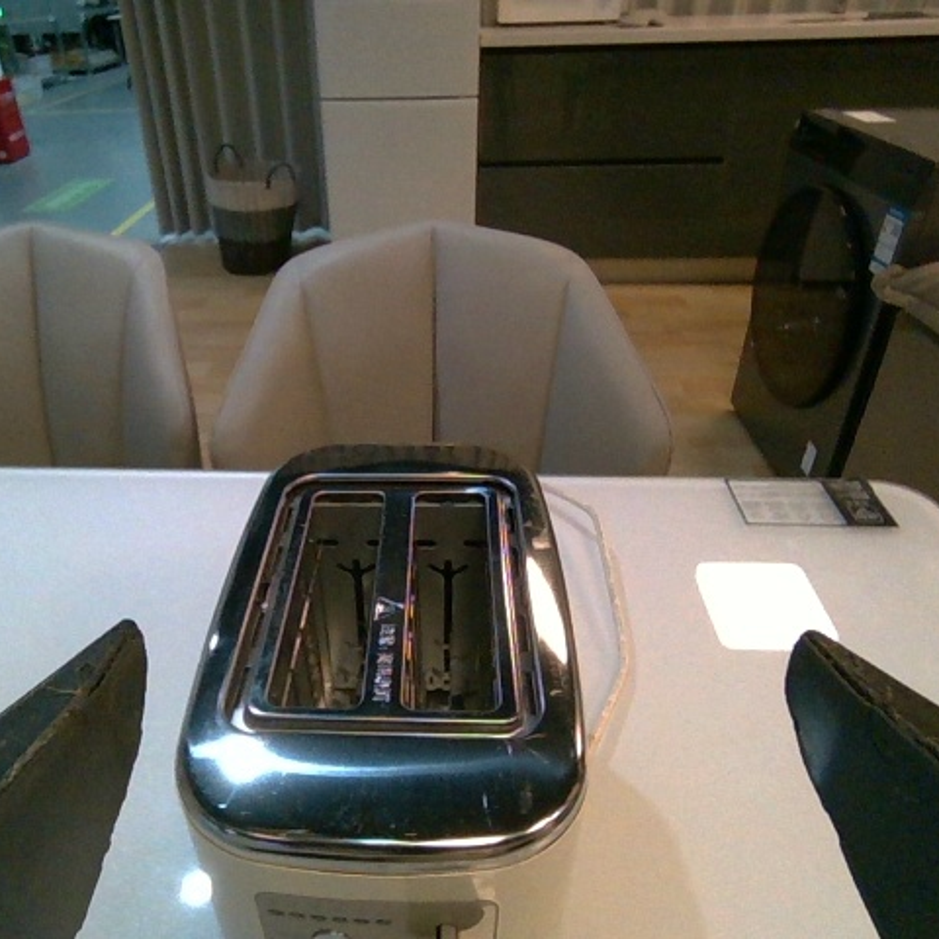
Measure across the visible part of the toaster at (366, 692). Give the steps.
Actual size: about 14.9 cm
Endpoints: (192, 692), (578, 692)
Apparent size = 578 - 192 = 386 px
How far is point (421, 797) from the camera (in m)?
0.260
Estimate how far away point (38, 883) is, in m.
0.076
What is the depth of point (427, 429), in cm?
93.8
